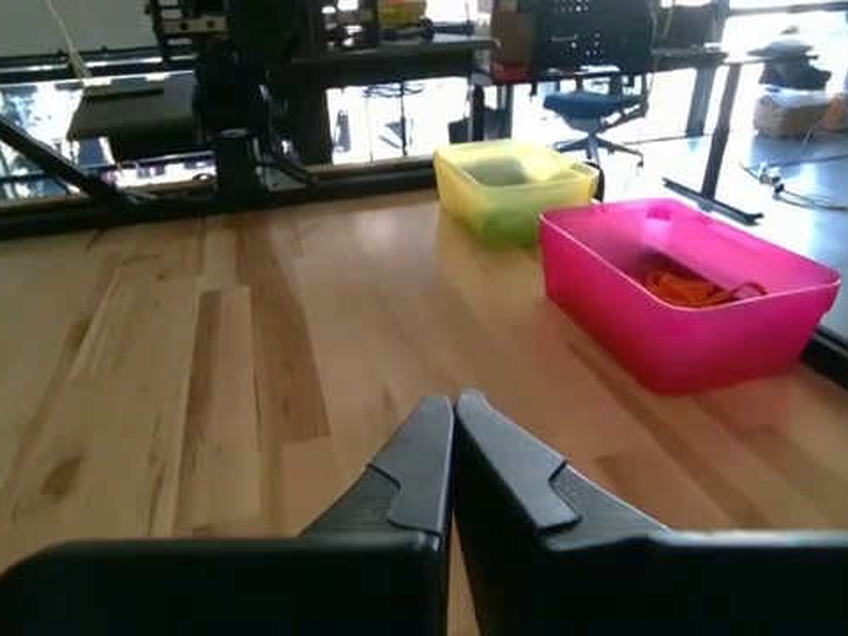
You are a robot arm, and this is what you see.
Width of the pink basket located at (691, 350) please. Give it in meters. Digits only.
0.190

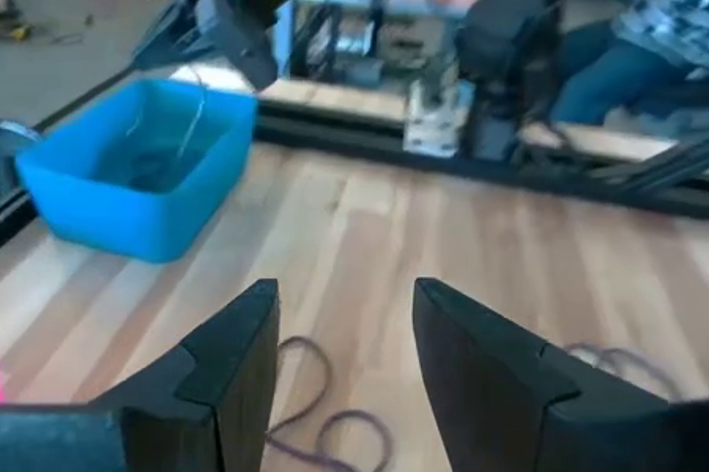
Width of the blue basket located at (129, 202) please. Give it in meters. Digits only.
0.156

